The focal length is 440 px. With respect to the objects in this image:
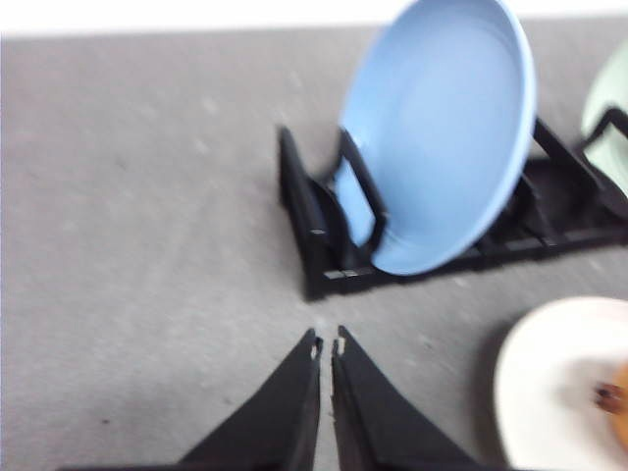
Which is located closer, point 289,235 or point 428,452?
point 428,452

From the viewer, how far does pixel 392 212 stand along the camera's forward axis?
0.376m

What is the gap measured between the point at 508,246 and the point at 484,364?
0.103 m

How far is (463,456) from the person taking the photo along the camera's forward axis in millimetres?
71

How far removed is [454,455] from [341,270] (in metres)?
0.273

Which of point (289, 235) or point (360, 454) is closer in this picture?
point (360, 454)

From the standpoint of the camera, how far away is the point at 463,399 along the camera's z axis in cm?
30.7

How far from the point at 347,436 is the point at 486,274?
0.324 m

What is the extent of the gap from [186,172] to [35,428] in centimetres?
25.1

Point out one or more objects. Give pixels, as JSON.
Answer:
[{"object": "fruit", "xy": [617, 397]}]

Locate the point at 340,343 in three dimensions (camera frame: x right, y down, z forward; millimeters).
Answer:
(3, 28, 113)

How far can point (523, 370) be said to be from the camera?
0.310 metres

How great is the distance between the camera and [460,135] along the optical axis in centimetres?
31.7

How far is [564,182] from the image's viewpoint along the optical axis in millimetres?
436

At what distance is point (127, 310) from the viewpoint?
13.04 inches

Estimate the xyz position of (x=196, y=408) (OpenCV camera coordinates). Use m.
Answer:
(-0.083, 0.111, 0.286)

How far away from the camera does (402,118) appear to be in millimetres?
384

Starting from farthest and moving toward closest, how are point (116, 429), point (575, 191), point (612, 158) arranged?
point (612, 158) → point (575, 191) → point (116, 429)
